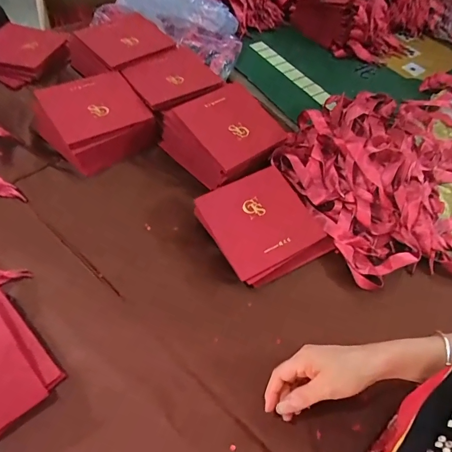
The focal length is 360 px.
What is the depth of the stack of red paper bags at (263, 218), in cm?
52.3
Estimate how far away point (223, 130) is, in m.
0.572
